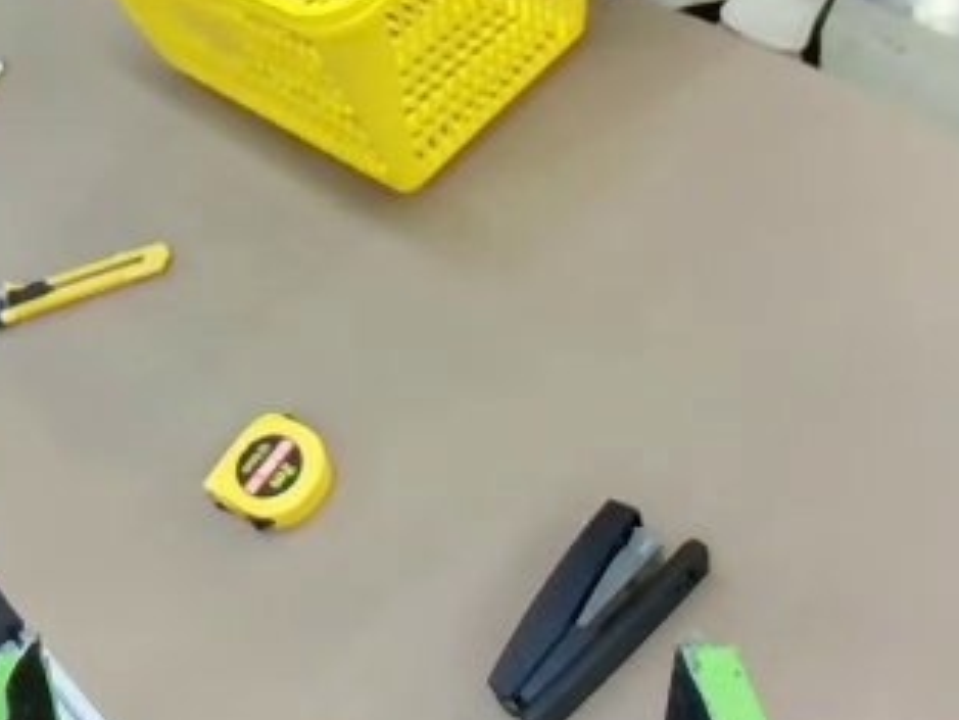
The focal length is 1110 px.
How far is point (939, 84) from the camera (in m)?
1.79
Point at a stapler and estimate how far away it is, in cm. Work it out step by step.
Location: (617, 577)
Edge pixels: (549, 576), (630, 651)
Size in pixels = √((630 - 549)² + (651 - 576)²) = 110 px
Real size ≈ 5.3 cm
Depth = focal length · real size / size in pixels = 1110 · 5.3 / 110 = 53.5 cm
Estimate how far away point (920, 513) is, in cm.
50.5
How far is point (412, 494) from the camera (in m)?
0.59
